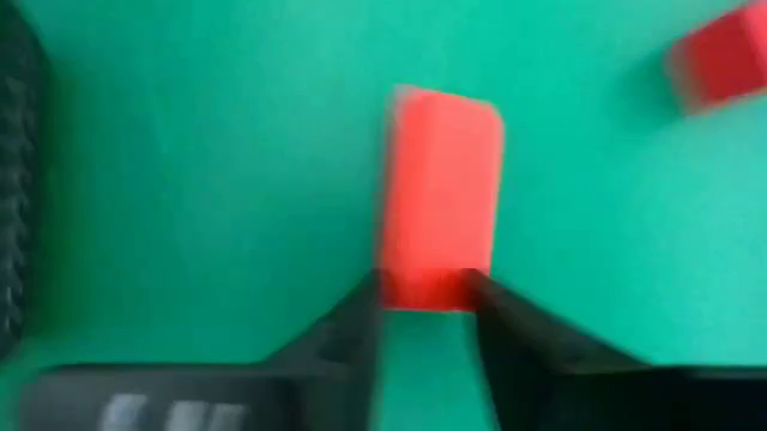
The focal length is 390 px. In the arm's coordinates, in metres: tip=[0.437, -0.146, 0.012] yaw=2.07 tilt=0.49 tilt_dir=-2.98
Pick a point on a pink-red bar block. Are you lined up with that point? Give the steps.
Pink-red bar block: at (439, 198)
Going straight down, the gripper lands at: (421, 282)
Error right in the image ~ 0.004 m
Error up in the image ~ 0.023 m
Image right, in the arm's axes = (cos(yaw), sin(yaw)) = (cos(2.07), sin(2.07)) = (-0.479, 0.878)
Image up, in the arm's axes = (-sin(yaw), cos(yaw)) = (-0.878, -0.479)
Move = error right * image right + error up * image up = 0.004 * (-0.479, 0.878) + 0.023 * (-0.878, -0.479) = (-0.022, -0.008) m
New position = tip + move = (0.437, -0.146) + (-0.022, -0.008) = (0.415, -0.154) m
Distance to move = sqrt((-0.022)**2 + (-0.008)**2) = 0.023 m
Lined up (within 0.02 m)? 0.023 >= 0.02, so no
